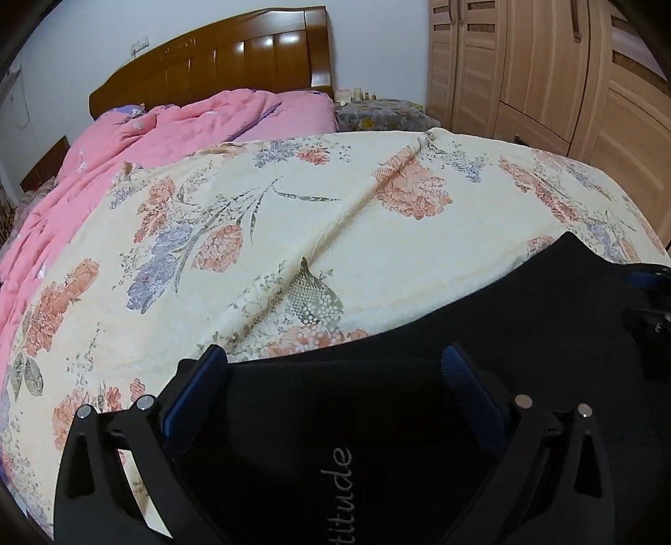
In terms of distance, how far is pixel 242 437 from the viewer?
9.1 centimetres

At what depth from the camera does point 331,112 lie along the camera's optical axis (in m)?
0.937

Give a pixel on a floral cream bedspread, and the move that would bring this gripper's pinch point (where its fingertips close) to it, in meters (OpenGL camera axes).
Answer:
(294,218), offset (-0.035, 0.085, -0.089)

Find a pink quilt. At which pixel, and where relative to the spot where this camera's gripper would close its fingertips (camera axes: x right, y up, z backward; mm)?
(138, 142), offset (-764, 557, -556)

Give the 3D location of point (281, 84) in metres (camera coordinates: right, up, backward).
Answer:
(-0.286, 1.034, -1.097)

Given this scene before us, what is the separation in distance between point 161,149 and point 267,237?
26.34 inches

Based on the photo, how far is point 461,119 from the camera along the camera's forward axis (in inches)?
38.36

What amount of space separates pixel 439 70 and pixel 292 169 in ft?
4.607

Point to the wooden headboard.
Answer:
(217, 62)

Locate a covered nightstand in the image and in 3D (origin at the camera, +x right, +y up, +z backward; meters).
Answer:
(378, 113), at (0.214, 0.803, -1.086)

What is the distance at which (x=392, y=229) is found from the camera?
203mm

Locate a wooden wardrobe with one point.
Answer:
(545,71)

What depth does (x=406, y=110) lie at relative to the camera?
1120 millimetres

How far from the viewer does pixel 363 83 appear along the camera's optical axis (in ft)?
4.100

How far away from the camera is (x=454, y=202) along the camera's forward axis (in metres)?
0.223

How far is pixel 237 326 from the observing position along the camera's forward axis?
5.91 inches

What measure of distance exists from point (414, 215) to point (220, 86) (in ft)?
4.895

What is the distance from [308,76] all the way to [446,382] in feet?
4.927

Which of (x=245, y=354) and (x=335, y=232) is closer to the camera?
(x=245, y=354)

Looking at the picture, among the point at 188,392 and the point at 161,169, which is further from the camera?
the point at 161,169

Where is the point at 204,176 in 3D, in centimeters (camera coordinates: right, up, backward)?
(-18.2, 13.9, -30.9)

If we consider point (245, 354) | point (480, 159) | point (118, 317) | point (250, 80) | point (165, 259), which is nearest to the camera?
point (245, 354)
